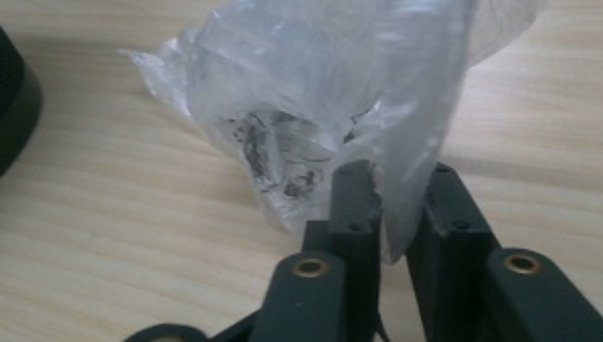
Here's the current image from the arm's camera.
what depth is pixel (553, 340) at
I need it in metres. 0.051 m.
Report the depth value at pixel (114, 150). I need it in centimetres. 21.7 cm.
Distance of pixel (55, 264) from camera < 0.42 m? Yes.
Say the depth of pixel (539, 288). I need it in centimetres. 6.1 cm.
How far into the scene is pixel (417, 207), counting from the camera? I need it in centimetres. 8.6 cm.
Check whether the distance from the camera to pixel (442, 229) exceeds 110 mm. No.
